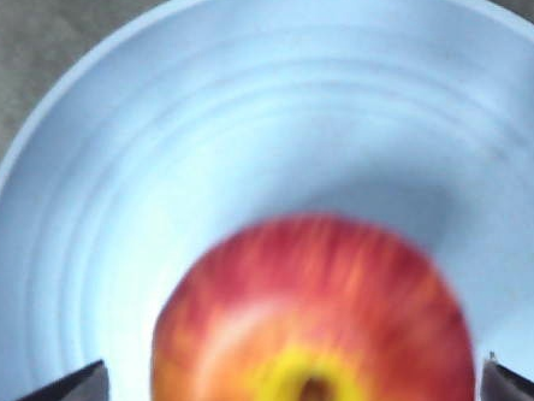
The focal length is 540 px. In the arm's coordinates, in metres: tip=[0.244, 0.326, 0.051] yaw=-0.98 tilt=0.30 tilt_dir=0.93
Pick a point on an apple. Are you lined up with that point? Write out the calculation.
Apple: pixel (312, 363)
Going straight down, the gripper lands at: (301, 375)
Offset right in the picture ≈ 0.005 m
Offset up in the picture ≈ 0.009 m
Picture right, in the arm's axes = (cos(yaw), sin(yaw)) = (cos(-0.98), sin(-0.98)) = (0.557, -0.830)
Picture up, in the arm's axes = (-sin(yaw), cos(yaw)) = (0.830, 0.557)
Move = offset right × picture right + offset up × picture up = 0.005 × (0.557, -0.830) + 0.009 × (0.830, 0.557) = (0.010, 0.001) m
Target = tip + move = (0.244, 0.326) + (0.010, 0.001) = (0.254, 0.327) m
Distance to move = √(0.010² + 0.001²) = 0.010 m
Lined up (within 0.02 m)? 0.010 < 0.02, so yes
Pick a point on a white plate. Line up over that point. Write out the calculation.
White plate: pixel (414, 108)
Going straight down, the gripper lands at: (301, 375)
Offset right in the picture ≈ 0.028 m
Offset up in the picture ≈ 0.070 m
Picture right, in the arm's axes = (cos(yaw), sin(yaw)) = (cos(-0.98), sin(-0.98)) = (0.557, -0.830)
Picture up, in the arm's axes = (-sin(yaw), cos(yaw)) = (0.830, 0.557)
Move = offset right × picture right + offset up × picture up = 0.028 × (0.557, -0.830) + 0.070 × (0.830, 0.557) = (0.074, 0.016) m
Target = tip + move = (0.244, 0.326) + (0.074, 0.016) = (0.318, 0.342) m
Distance to move = √(0.074² + 0.016²) = 0.076 m
Lined up before the move (within 0.02 m)? 0.076 ≥ 0.02, so no
